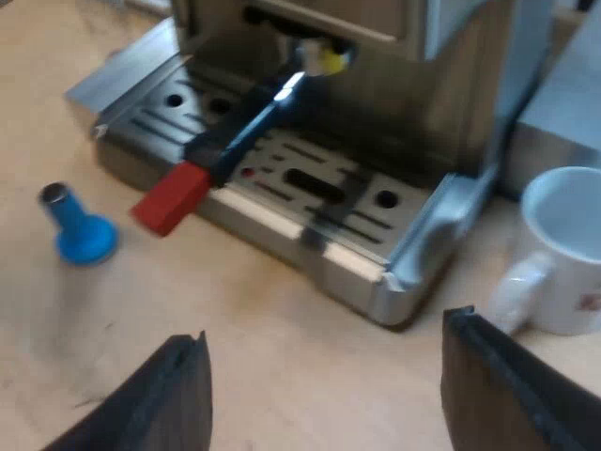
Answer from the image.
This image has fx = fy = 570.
What is the direct line distance between the light wooden counter at [282, 329] and the white ceramic mug at [563, 254]? Use a full sentence. The distance separating the light wooden counter at [282, 329] and the white ceramic mug at [563, 254] is roughly 20.6 centimeters.
Depth estimate for the slotted metal drip tray at [310, 188], please. Use a full sentence. The slotted metal drip tray at [310, 188] is at a depth of 45.9 centimeters.
how far away is the white ceramic mug at [563, 254] from the camera in this shot
Use a full sentence. The distance from the camera to the white ceramic mug at [563, 254] is 35.6 centimeters.
In this image, is the blue tamper at [80, 230] over 33 centimeters away from the camera? Write 1 for yes and 0 for no. 1
What is the distance between the dark handle at [244, 127] and the blue tamper at [80, 230], measured point to point? Use a full sentence. Measured in 3D, the distance from the dark handle at [244, 127] to the blue tamper at [80, 230] is 19.9 centimeters.
please estimate depth for the light wooden counter at [282, 329]
Use a full sentence. The depth of the light wooden counter at [282, 329] is 44.1 centimeters.
